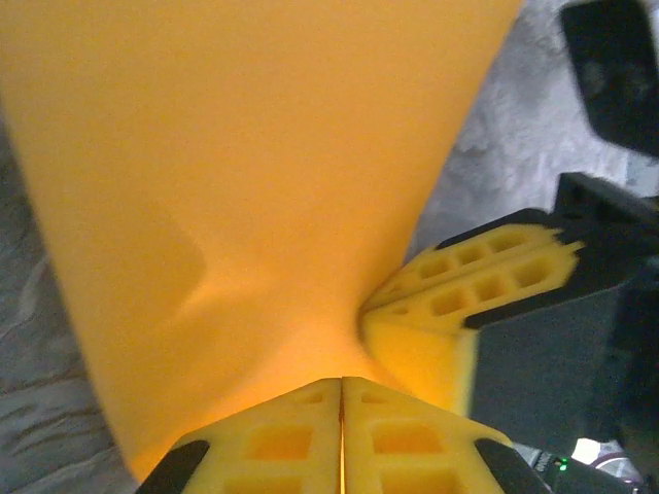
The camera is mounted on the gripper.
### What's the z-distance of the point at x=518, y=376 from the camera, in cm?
about 10.4 cm

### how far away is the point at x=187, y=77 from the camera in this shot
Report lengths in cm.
about 7.9 cm

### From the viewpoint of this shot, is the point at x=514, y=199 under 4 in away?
no

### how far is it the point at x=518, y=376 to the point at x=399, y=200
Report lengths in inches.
about 2.6 in

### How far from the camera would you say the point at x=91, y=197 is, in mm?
about 70 mm

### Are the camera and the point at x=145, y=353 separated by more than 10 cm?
no

